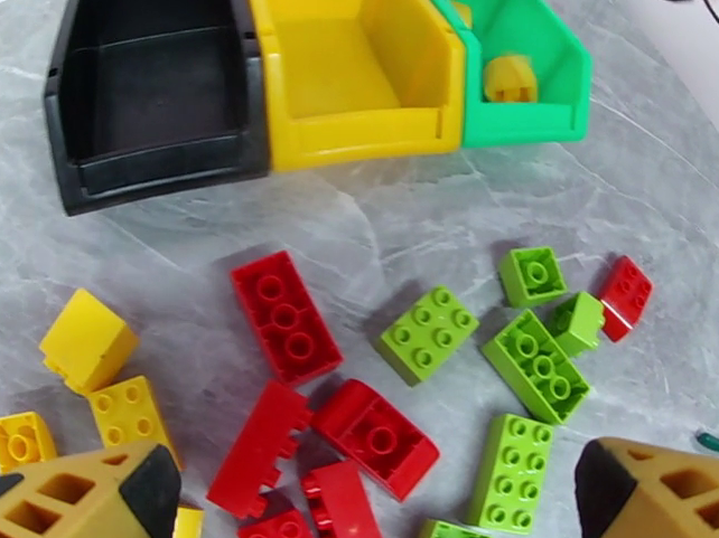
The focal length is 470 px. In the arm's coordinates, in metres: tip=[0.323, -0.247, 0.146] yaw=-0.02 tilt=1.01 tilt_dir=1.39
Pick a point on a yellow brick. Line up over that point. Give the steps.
Yellow brick: at (123, 408)
Going straight down, the gripper lands at: (320, 474)
Offset right in the picture ≈ -0.092 m
Offset up in the picture ≈ 0.020 m
Picture right, in the arm's axes = (cos(yaw), sin(yaw)) = (cos(-0.02), sin(-0.02)) = (1.000, -0.020)
Picture up, in the arm's axes = (-sin(yaw), cos(yaw)) = (0.020, 1.000)
Move = offset right × picture right + offset up × picture up = -0.092 × (1.000, -0.020) + 0.020 × (0.020, 1.000) = (-0.092, 0.022) m
New position = tip + move = (0.323, -0.247) + (-0.092, 0.022) = (0.231, -0.225) m
Distance to move = √((-0.092)² + 0.022²) = 0.095 m
Lined up to begin with (within 0.02 m)? 0.095 ≥ 0.02, so no
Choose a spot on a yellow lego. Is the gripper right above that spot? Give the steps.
Yellow lego: at (90, 342)
Going straight down, the gripper lands at: (320, 474)
Offset right in the picture ≈ -0.111 m
Offset up in the picture ≈ 0.047 m
Picture right, in the arm's axes = (cos(yaw), sin(yaw)) = (cos(-0.02), sin(-0.02)) = (1.000, -0.020)
Picture up, in the arm's axes = (-sin(yaw), cos(yaw)) = (0.020, 1.000)
Move = offset right × picture right + offset up × picture up = -0.111 × (1.000, -0.020) + 0.047 × (0.020, 1.000) = (-0.110, 0.049) m
New position = tip + move = (0.323, -0.247) + (-0.110, 0.049) = (0.213, -0.198) m
Distance to move = √((-0.110)² + 0.049²) = 0.120 m
Lined up (within 0.02 m)? 0.120 ≥ 0.02, so no
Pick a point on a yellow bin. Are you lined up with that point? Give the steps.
Yellow bin: at (363, 62)
Going straight down, the gripper lands at: (320, 474)
Offset right in the picture ≈ 0.020 m
Offset up in the picture ≈ 0.289 m
Picture right, in the arm's axes = (cos(yaw), sin(yaw)) = (cos(-0.02), sin(-0.02)) = (1.000, -0.020)
Picture up, in the arm's axes = (-sin(yaw), cos(yaw)) = (0.020, 1.000)
Move = offset right × picture right + offset up × picture up = 0.020 × (1.000, -0.020) + 0.289 × (0.020, 1.000) = (0.026, 0.289) m
New position = tip + move = (0.323, -0.247) + (0.026, 0.289) = (0.349, 0.042) m
Distance to move = √(0.026² + 0.289²) = 0.290 m
Lined up (within 0.02 m)? 0.290 ≥ 0.02, so no
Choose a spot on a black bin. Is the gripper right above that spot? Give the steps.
Black bin: at (155, 96)
Going straight down, the gripper lands at: (320, 474)
Offset right in the picture ≈ -0.126 m
Offset up in the picture ≈ 0.226 m
Picture right, in the arm's axes = (cos(yaw), sin(yaw)) = (cos(-0.02), sin(-0.02)) = (1.000, -0.020)
Picture up, in the arm's axes = (-sin(yaw), cos(yaw)) = (0.020, 1.000)
Move = offset right × picture right + offset up × picture up = -0.126 × (1.000, -0.020) + 0.226 × (0.020, 1.000) = (-0.121, 0.229) m
New position = tip + move = (0.323, -0.247) + (-0.121, 0.229) = (0.202, -0.018) m
Distance to move = √((-0.121)² + 0.229²) = 0.259 m
Lined up (within 0.02 m)? 0.259 ≥ 0.02, so no
